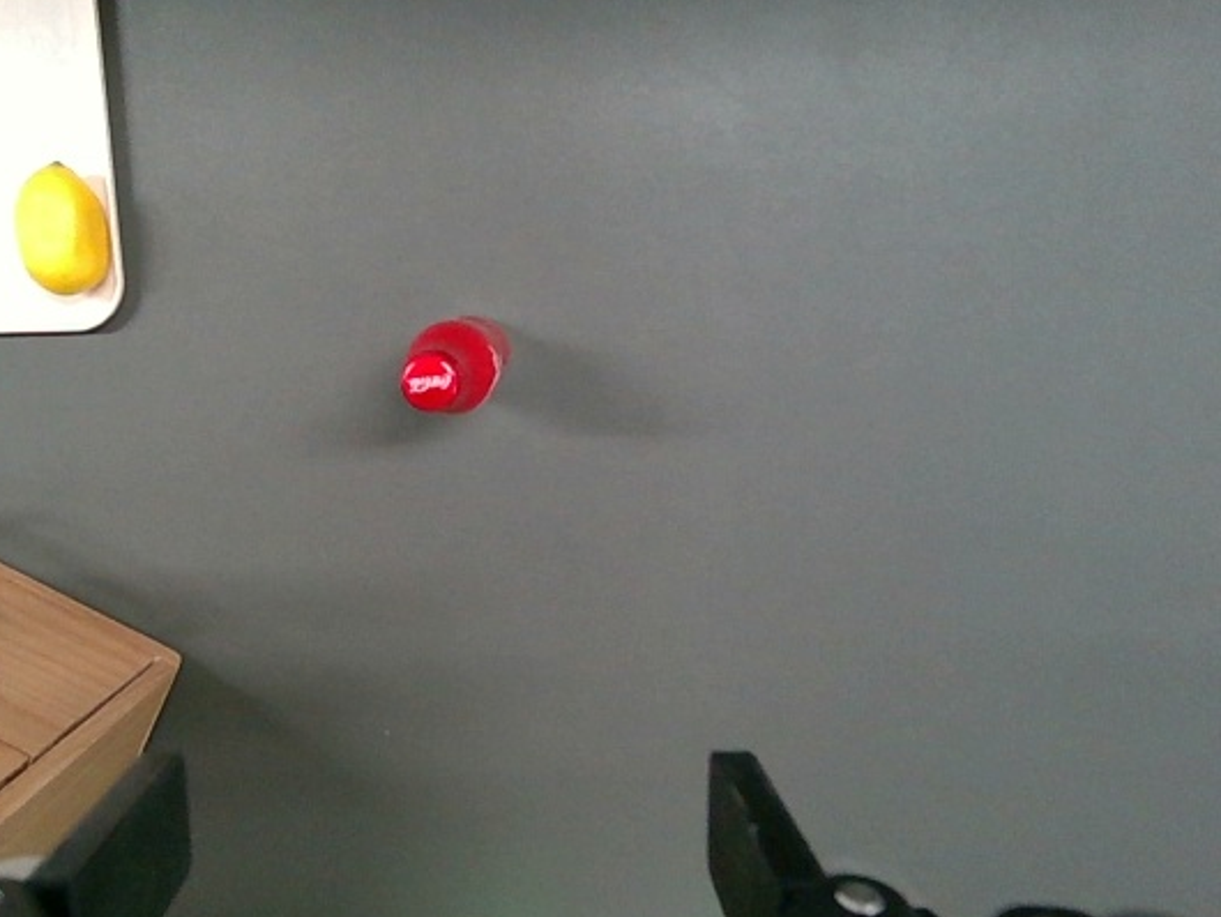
**Question:** Along whichever side is longest, how long is the small yellow oval fruit, in m? Use a full sentence.
**Answer:** Based on the photo, the length of the small yellow oval fruit is estimated at 0.080 m.

**Question:** For a two-finger grasp, how wide is the small yellow oval fruit, in m? Use a full sentence.
**Answer:** The breadth of the small yellow oval fruit is about 0.053 m.

